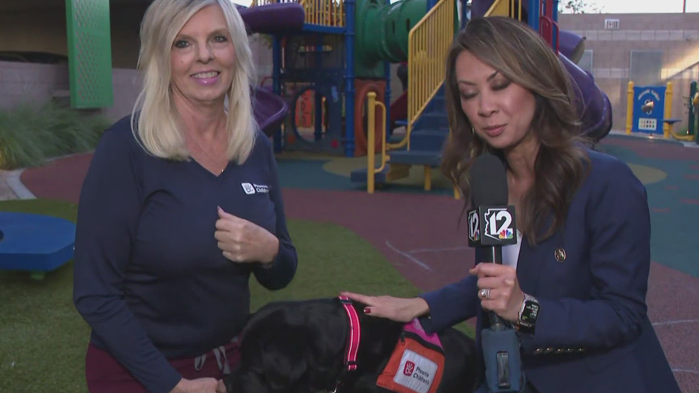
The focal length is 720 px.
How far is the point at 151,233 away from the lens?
7.02 feet

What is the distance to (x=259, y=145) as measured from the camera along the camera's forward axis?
2550mm

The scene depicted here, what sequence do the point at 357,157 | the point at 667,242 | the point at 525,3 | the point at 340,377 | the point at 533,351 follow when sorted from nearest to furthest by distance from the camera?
the point at 533,351 < the point at 340,377 < the point at 667,242 < the point at 525,3 < the point at 357,157

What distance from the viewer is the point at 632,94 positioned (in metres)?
23.4

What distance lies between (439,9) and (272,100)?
13.0 feet

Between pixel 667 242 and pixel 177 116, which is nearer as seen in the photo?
pixel 177 116

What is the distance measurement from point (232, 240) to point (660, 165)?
13.5 meters

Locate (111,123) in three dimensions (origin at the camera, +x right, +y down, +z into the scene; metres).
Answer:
(-5.31, -1.63, 16.20)

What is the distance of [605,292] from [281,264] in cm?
107

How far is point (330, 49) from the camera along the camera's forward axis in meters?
15.5

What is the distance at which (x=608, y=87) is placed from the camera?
2783 cm

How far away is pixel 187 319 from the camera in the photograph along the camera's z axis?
2.24 m

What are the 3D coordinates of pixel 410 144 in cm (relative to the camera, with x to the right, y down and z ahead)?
(88, -75, 1042)

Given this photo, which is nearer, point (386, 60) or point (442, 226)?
point (442, 226)

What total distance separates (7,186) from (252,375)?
8.83 m

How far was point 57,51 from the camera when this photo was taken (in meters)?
23.9

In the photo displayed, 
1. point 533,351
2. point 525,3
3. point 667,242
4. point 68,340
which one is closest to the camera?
point 533,351

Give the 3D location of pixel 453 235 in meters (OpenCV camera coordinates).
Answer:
(1.04, 0.39, 7.17)

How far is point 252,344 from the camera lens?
7.20 ft

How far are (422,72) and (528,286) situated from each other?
29.8 feet

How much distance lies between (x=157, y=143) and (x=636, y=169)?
41.6ft

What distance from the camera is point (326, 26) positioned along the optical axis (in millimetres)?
14578

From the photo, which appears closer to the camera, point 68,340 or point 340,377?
point 340,377
